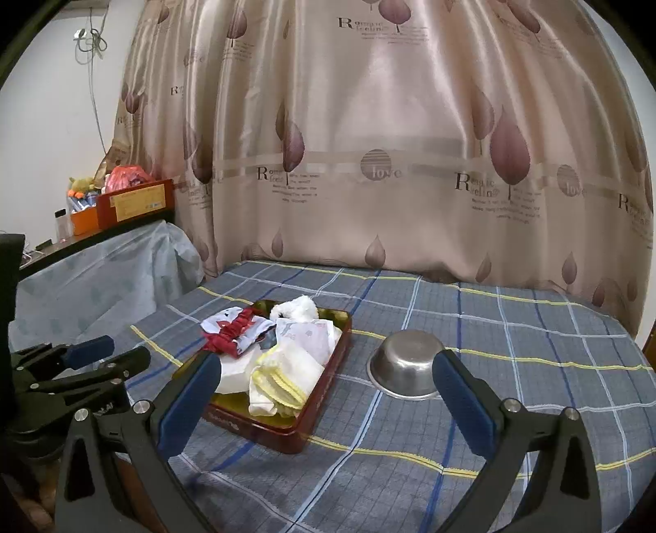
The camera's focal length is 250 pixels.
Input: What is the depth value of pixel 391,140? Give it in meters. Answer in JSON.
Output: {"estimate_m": 0.517}
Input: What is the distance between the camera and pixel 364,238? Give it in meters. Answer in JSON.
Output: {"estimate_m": 0.631}
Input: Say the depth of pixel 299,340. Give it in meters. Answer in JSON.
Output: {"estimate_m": 0.330}
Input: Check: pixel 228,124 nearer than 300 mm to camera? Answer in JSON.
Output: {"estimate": false}
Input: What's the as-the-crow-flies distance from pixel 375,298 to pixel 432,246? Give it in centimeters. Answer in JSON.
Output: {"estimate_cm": 19.4}
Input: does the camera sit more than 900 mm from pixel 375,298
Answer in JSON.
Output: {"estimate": false}
